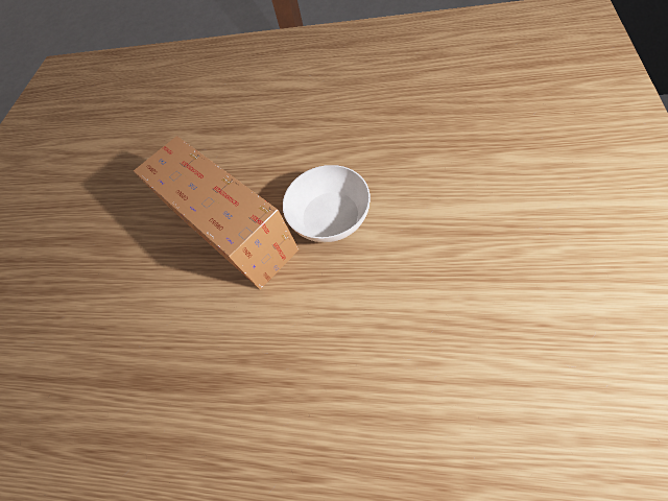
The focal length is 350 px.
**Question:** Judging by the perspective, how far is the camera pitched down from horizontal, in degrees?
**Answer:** 61

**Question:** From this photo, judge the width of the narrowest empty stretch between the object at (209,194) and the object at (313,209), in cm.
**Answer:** 0.8

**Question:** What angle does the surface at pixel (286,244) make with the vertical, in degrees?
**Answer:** 0

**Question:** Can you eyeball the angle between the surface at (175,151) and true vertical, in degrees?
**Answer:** 90

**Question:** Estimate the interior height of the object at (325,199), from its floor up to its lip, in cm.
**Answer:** 4.1

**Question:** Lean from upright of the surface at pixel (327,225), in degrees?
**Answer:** 90

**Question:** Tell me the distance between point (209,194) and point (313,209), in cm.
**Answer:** 16.0

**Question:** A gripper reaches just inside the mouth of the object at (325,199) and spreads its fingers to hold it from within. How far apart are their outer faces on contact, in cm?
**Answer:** 12.4

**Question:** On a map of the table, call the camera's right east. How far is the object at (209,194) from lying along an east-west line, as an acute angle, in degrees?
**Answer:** 42

